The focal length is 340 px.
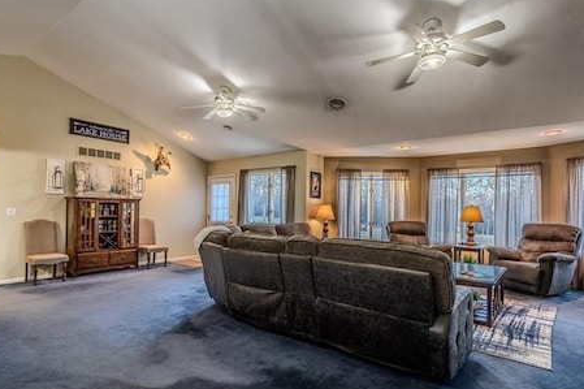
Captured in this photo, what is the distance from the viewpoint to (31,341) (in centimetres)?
298

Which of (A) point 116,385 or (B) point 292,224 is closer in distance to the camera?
(A) point 116,385

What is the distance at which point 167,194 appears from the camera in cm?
747

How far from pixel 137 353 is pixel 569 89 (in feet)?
16.0

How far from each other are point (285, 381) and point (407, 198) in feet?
17.6

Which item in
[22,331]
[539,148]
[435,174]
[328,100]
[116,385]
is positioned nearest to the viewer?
[116,385]

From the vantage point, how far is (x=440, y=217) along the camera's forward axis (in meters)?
6.61

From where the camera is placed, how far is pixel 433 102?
167 inches

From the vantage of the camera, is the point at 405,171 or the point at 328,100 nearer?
the point at 328,100

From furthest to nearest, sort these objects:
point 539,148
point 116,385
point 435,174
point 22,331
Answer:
point 435,174 → point 539,148 → point 22,331 → point 116,385

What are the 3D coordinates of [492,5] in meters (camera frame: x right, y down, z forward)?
(1.60, -1.49, 2.74)

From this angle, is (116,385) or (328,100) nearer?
(116,385)

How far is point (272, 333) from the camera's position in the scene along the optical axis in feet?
10.4

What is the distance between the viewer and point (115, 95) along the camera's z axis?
599 cm

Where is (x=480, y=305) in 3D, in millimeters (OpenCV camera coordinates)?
(2233, 1315, 3941)

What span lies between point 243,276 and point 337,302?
1.08 m

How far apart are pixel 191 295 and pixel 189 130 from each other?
345 centimetres

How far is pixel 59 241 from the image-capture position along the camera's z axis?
5822mm

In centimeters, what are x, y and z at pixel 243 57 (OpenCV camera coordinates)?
(-56, -159, 405)

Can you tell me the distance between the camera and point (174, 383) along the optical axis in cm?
229

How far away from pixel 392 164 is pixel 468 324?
4848 millimetres

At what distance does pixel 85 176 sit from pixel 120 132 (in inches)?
44.8

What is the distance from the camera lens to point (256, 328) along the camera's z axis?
332 centimetres
